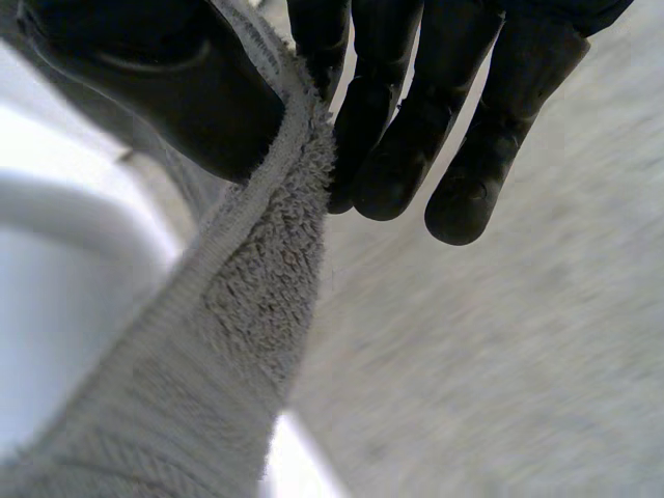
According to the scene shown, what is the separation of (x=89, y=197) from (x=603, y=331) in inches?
29.69

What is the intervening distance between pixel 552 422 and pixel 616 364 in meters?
0.10

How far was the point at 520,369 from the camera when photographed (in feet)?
1.63

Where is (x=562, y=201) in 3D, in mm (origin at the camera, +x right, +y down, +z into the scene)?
(305, -57, 528)

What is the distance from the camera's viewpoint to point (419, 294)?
0.57 m

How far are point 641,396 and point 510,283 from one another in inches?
7.05

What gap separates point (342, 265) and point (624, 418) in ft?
1.27

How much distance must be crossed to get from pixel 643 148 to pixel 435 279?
0.30 metres

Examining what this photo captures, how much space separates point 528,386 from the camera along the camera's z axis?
489 mm

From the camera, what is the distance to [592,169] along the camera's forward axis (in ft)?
1.72

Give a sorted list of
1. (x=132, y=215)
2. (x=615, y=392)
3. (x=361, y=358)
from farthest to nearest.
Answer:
(x=132, y=215) > (x=361, y=358) > (x=615, y=392)

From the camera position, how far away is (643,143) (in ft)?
1.67

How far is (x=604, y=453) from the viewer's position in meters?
0.44

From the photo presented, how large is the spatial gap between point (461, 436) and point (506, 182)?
1.113ft

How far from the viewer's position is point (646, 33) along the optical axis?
54.0 cm

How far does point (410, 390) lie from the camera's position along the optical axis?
21.33 inches

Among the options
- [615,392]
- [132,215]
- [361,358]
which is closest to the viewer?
[615,392]

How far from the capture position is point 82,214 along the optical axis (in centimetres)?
60.6

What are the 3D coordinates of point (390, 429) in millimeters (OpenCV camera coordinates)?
(82, 243, 539)

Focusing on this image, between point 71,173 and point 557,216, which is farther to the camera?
point 71,173

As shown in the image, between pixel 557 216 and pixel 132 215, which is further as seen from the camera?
pixel 132 215

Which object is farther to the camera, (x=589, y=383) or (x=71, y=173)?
(x=71, y=173)

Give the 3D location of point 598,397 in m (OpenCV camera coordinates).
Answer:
(0.306, 0.173, 0.459)
